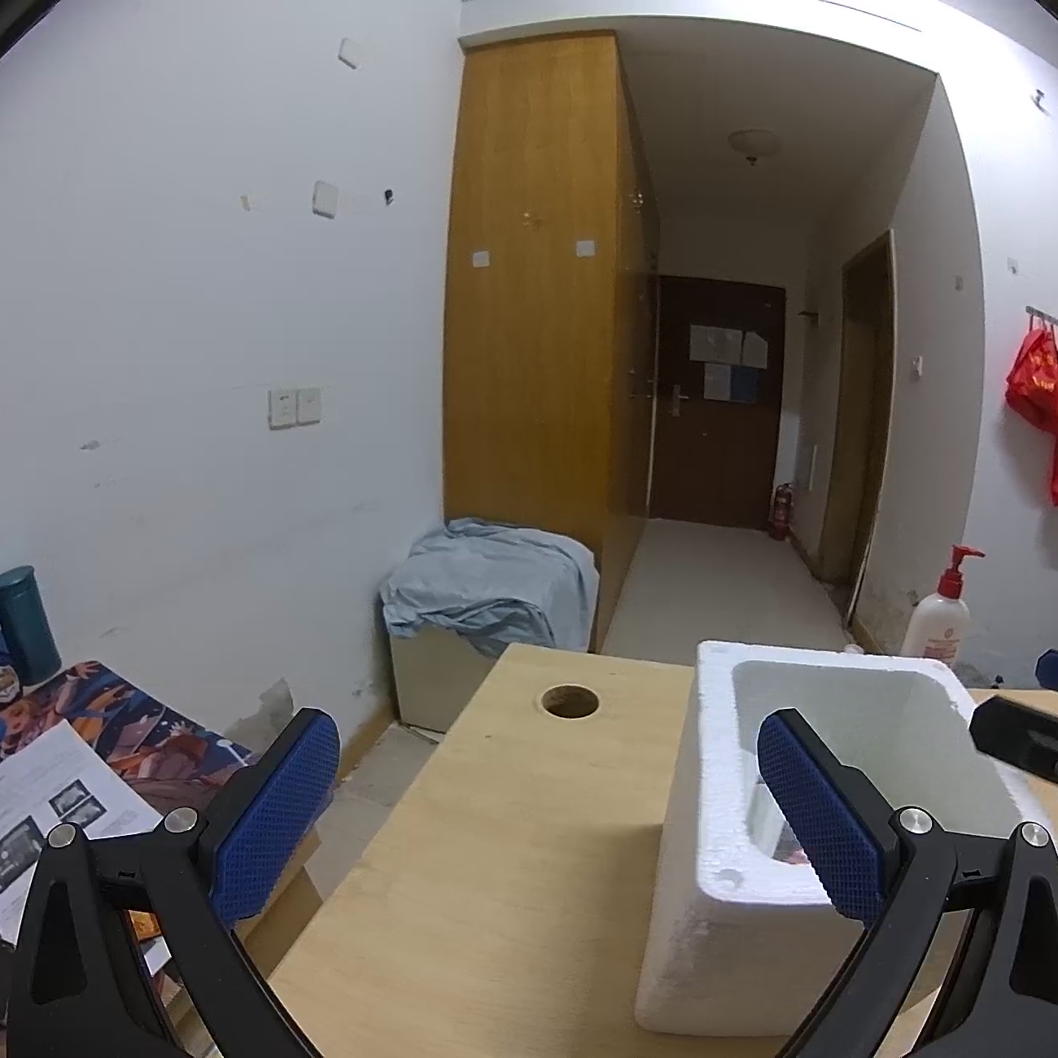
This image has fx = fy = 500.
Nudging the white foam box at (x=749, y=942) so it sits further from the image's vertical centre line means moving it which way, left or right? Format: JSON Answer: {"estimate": "right"}
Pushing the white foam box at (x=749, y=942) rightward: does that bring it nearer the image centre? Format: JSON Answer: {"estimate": "no"}
